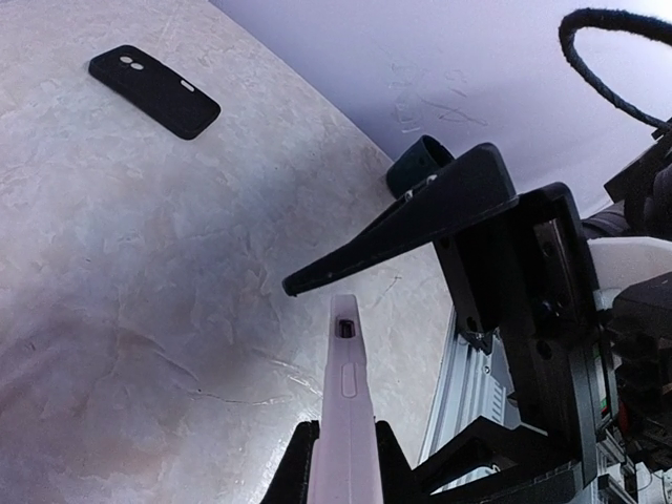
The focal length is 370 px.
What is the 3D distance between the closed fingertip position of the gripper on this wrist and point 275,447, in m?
0.17

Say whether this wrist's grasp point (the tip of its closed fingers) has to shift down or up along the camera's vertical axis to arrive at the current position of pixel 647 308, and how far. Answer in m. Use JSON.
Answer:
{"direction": "up", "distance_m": 0.038}

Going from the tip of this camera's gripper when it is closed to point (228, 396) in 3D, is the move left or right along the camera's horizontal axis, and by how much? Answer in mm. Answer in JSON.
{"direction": "left", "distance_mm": 76}

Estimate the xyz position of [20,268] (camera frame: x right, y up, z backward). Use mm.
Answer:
(-207, -10, -181)

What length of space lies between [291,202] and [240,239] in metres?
0.09

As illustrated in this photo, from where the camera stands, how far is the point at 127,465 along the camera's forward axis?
0.17 m

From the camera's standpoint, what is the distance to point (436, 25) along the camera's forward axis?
0.52m

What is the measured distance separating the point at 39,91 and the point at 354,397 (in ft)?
1.23

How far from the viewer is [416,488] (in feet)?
0.20

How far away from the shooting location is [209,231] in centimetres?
29.9

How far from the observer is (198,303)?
0.26 meters

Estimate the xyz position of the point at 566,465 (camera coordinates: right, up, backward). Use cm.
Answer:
(8.2, -7.6, -10.0)

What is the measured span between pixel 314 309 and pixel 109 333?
176 mm

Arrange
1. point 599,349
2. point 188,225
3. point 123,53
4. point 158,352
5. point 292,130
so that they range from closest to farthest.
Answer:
point 599,349 < point 158,352 < point 188,225 < point 123,53 < point 292,130

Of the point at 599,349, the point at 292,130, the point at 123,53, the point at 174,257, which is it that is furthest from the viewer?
the point at 292,130

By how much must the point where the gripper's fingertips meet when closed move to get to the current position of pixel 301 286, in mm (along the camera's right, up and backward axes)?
(-12, 40, -20)

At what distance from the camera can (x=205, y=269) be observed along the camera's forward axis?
0.28 meters

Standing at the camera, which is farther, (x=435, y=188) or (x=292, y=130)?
(x=292, y=130)

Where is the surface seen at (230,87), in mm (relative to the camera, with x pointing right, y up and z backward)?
(-137, 212, -433)

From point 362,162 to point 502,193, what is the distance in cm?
44.8

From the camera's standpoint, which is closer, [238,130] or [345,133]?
[238,130]

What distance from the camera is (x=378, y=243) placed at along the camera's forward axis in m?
0.11

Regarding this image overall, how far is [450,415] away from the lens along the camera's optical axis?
1.175ft

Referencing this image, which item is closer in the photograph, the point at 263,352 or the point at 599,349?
the point at 599,349

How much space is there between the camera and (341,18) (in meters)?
0.56

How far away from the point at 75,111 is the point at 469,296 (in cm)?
35.1

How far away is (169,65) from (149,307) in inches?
12.31
